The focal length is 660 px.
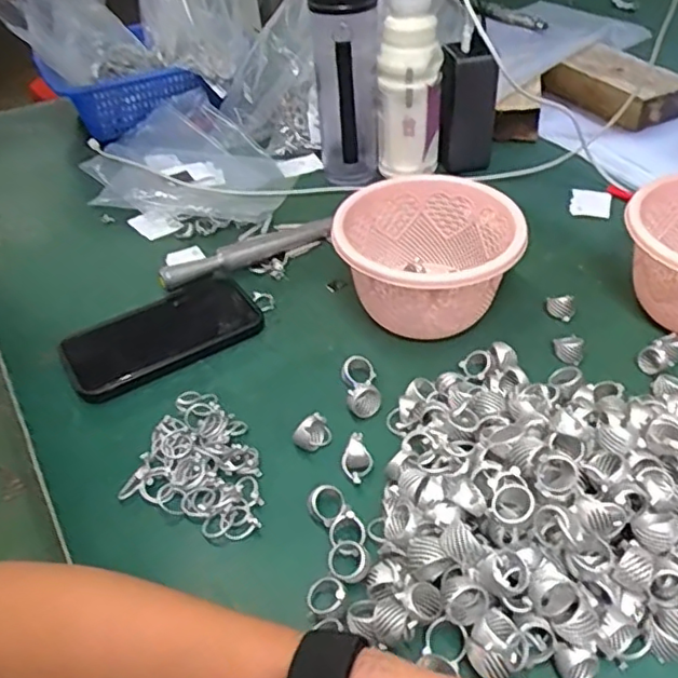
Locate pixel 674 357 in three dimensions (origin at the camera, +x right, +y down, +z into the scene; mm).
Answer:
(256, 14, 501)

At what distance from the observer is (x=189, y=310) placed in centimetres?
58.8

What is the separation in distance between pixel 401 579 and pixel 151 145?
0.646 m

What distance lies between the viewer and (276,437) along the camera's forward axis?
47.4 cm

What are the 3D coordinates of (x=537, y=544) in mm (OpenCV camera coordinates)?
(111, 116, 369)

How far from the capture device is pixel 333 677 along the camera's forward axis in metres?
0.239

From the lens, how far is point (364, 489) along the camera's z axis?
443mm

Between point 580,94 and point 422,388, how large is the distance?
552 mm

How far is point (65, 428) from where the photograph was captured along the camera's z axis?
48.7cm

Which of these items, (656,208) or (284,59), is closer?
(656,208)

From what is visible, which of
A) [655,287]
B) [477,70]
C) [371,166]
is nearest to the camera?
[655,287]

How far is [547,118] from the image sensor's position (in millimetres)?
784

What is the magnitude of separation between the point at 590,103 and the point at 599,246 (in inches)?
12.22

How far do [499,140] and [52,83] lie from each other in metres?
0.611

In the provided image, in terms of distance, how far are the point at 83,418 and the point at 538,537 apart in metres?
0.333

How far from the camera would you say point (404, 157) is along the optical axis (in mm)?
722

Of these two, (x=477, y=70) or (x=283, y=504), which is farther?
(x=477, y=70)

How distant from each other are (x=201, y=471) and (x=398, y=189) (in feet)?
0.967

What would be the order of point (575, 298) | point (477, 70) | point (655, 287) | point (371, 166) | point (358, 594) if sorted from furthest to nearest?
point (371, 166), point (477, 70), point (575, 298), point (655, 287), point (358, 594)

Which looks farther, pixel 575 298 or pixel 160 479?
pixel 575 298

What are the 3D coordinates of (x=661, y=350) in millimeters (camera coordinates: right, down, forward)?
(245, 9, 500)

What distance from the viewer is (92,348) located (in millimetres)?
543

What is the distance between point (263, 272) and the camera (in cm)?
63.0
